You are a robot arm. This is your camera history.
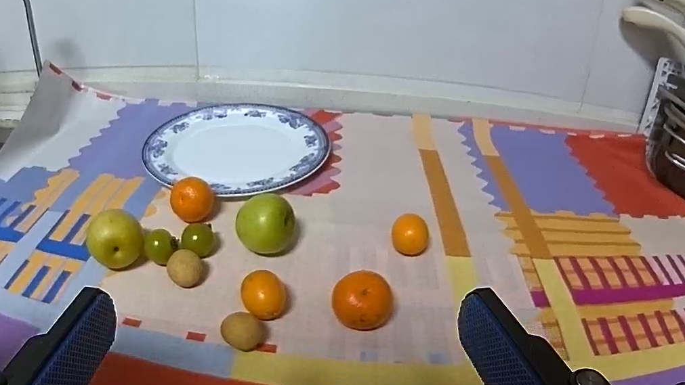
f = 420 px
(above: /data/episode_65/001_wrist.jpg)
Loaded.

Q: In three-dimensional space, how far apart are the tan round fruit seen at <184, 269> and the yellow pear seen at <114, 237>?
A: approximately 6.1 cm
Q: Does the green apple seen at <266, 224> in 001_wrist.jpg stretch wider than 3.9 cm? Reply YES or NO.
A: YES
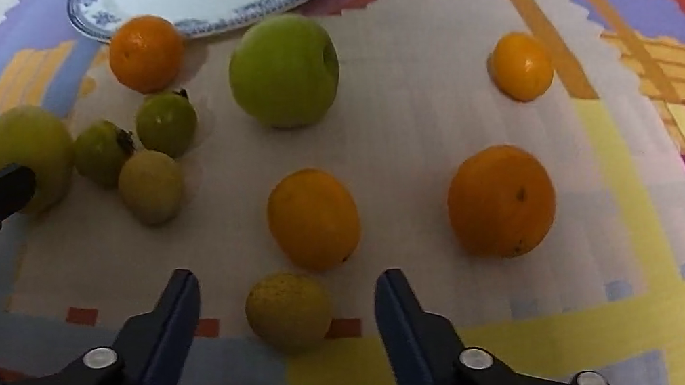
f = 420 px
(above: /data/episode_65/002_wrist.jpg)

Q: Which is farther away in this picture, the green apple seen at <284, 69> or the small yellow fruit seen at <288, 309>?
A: the green apple
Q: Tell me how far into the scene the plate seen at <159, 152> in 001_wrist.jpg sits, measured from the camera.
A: approximately 47.3 cm
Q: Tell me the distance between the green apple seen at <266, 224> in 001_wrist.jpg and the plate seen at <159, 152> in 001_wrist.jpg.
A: approximately 21.1 cm
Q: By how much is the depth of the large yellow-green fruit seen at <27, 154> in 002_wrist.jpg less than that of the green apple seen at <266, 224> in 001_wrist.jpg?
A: 17.2 cm
